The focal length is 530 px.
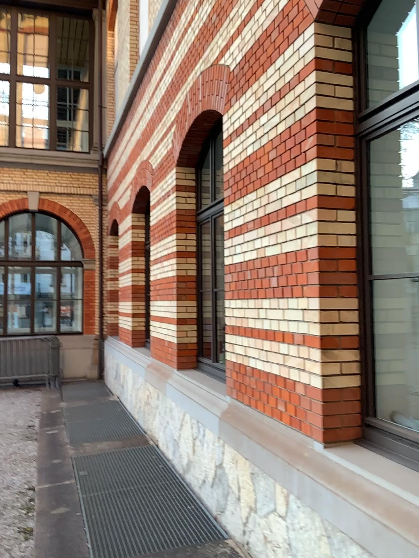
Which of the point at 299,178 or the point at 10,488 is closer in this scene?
the point at 299,178

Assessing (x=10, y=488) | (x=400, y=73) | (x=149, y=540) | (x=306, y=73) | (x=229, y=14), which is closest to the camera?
(x=400, y=73)

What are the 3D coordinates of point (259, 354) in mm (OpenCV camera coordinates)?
(347, 526, 3693)

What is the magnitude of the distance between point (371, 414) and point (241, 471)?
44.2 inches

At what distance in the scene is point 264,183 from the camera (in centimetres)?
358

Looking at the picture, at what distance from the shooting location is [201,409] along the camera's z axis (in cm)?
468

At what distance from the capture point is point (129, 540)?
3.77m

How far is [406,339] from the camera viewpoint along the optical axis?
310 cm

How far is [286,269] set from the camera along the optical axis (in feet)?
10.7

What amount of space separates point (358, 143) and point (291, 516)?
6.94 feet

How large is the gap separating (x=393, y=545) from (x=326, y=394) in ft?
2.87

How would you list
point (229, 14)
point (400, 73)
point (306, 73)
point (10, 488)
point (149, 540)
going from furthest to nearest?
1. point (10, 488)
2. point (229, 14)
3. point (149, 540)
4. point (306, 73)
5. point (400, 73)

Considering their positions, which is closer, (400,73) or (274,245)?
(400,73)

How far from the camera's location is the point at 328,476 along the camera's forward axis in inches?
105

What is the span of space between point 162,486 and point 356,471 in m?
2.69

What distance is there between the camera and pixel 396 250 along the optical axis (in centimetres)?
310

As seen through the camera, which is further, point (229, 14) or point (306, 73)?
point (229, 14)

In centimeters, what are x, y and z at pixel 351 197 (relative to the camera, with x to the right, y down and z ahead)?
(80, -46, 296)

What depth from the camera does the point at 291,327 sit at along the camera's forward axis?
3202 mm

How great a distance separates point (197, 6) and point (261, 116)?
78.8 inches

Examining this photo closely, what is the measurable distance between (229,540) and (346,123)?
2895 mm

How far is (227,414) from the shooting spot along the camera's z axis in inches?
163

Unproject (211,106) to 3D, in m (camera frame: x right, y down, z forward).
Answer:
(0.02, -1.55, 4.69)
